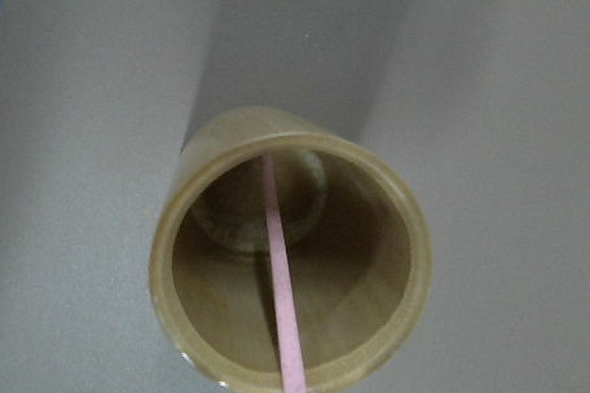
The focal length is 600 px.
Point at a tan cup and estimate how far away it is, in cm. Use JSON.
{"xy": [379, 268], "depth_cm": 20.9}
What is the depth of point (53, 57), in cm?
28.4
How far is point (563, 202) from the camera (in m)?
0.30
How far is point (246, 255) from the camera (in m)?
0.29
